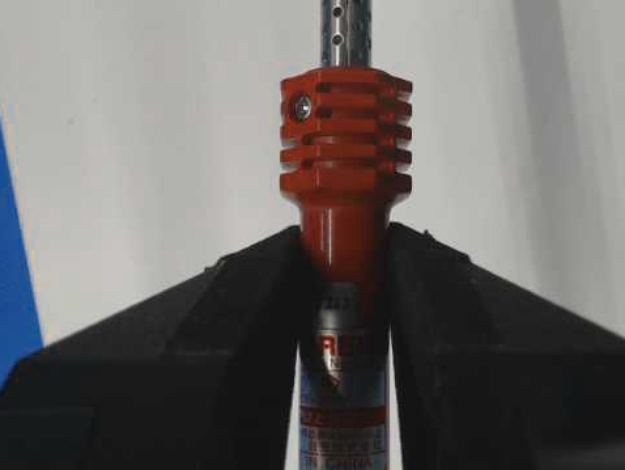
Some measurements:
### Can you tell how far the point at (347,43) is from the camera (cm)?
15.4

### Please determine whether the point at (551,147) is closer to the camera than the point at (109,468). Yes or no?
No

### Depth estimate for the point at (166,7), please. [cm]
24.2

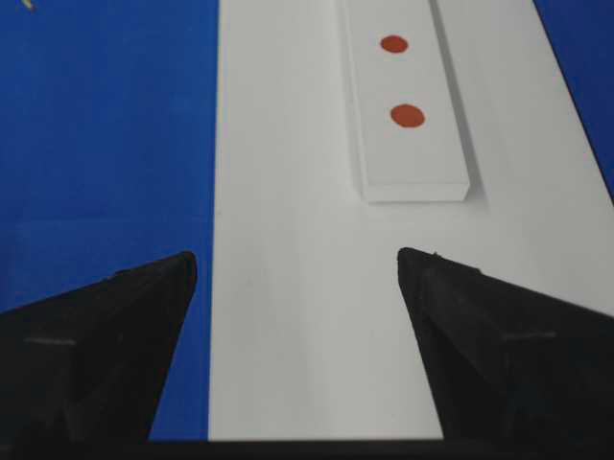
### Can you tell how far the point at (195,379) is from the camera (cm)?
29.8

### Please determine whether the point at (417,166) is closer to the camera than the point at (332,87). Yes or no?
Yes

### Depth estimate for the point at (197,310), please. [cm]
31.4

